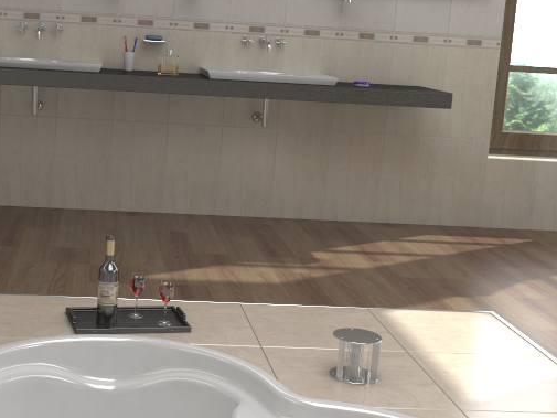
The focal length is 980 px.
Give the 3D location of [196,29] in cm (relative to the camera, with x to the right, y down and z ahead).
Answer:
(-44, -97, 522)

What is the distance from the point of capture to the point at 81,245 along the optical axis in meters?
4.48

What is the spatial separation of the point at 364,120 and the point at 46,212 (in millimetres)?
1818

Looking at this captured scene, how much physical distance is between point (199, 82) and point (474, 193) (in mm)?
1823

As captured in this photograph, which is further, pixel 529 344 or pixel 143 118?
pixel 143 118

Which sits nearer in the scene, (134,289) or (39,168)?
(134,289)

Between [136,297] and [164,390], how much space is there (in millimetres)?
431

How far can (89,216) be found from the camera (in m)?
5.13

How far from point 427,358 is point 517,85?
289cm

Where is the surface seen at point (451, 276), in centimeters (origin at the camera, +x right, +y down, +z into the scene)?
(77, 30, 452)

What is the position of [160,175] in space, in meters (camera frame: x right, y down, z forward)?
(-0.65, -0.18, 5.34)

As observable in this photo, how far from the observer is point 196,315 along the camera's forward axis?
3.57 m

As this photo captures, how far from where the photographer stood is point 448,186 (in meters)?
5.65

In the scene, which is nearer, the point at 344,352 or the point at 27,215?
the point at 344,352

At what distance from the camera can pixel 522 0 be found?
572cm

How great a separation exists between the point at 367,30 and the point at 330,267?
1.56 m

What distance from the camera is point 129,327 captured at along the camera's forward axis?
3343mm

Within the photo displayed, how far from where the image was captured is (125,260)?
4.27 m

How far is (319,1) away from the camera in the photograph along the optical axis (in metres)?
5.32

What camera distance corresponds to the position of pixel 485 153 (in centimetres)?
566

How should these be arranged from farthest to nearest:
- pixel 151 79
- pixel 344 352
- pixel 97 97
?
pixel 97 97 → pixel 151 79 → pixel 344 352

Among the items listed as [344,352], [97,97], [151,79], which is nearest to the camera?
[344,352]

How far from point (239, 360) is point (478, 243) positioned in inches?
98.5
